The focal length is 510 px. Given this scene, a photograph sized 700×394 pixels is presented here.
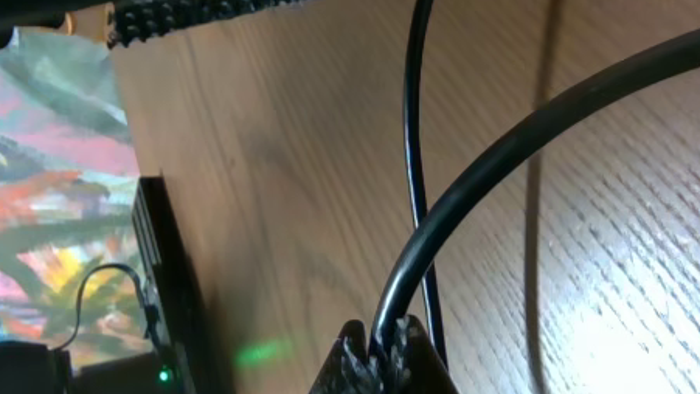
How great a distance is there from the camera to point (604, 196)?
5.19 inches

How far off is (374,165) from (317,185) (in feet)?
0.16

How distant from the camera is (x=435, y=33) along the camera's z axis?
7.13 inches

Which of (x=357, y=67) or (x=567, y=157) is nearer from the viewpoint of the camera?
(x=567, y=157)

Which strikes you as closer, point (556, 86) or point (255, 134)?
point (556, 86)

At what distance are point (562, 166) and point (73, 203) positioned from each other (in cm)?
101.7

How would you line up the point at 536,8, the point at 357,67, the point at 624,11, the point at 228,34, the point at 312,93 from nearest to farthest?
the point at 624,11 < the point at 536,8 < the point at 357,67 < the point at 312,93 < the point at 228,34

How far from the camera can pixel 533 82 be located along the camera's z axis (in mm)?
148

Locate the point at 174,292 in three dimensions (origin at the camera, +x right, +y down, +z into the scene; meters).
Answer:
(-0.144, 0.078, 0.421)

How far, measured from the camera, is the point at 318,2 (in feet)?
0.81

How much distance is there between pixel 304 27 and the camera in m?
0.26

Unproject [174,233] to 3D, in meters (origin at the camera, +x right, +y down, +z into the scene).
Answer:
(-0.158, 0.033, 0.462)

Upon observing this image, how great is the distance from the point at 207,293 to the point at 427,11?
0.30 metres

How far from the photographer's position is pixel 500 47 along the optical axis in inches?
6.20

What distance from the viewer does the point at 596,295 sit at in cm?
13.5

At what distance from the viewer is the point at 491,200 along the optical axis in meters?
0.16

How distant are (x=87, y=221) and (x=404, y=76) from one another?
98.6 cm

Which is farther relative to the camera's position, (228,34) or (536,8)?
(228,34)

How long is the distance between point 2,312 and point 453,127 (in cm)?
124.9

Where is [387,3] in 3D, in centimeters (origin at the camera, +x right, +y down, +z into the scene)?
(1.5, -7.9, 20.3)

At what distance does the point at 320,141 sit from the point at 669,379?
177mm

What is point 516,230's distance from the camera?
15.6cm

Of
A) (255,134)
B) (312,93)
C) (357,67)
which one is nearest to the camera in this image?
(357,67)
